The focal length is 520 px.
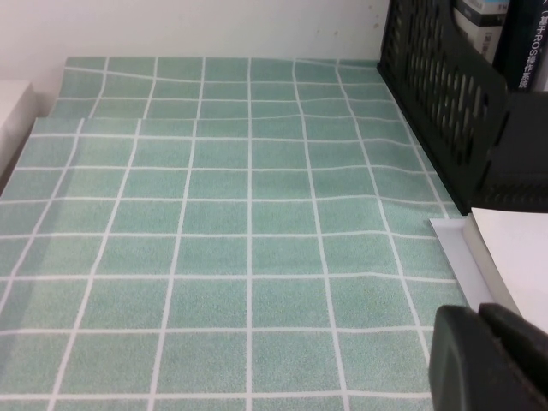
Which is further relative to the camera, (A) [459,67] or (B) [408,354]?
(A) [459,67]

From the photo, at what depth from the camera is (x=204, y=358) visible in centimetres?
28.2

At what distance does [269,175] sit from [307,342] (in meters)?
0.16

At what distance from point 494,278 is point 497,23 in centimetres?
17.9

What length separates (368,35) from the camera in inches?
22.04

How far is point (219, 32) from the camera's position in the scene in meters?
0.54

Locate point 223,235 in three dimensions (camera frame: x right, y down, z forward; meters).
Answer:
(-0.036, 0.018, 0.355)

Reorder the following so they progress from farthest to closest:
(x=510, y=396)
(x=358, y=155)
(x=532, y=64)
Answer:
(x=358, y=155) > (x=532, y=64) > (x=510, y=396)

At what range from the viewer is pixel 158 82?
1.700ft

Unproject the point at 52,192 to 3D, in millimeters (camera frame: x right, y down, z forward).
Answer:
(-162, -13, 381)

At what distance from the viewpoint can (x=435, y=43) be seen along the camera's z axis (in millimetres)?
420

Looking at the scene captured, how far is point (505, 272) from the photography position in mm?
318

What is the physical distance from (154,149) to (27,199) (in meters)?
0.10

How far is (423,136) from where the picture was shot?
0.45 meters

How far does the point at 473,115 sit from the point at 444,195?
6.6 cm

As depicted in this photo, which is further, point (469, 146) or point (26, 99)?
point (26, 99)

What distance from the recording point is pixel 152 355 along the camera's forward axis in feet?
0.92

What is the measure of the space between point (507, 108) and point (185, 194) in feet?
0.74

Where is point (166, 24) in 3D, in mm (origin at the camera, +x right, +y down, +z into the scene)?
(-111, -189, 533)

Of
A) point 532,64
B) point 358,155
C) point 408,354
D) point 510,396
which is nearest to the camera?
point 510,396

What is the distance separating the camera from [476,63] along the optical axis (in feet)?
1.17
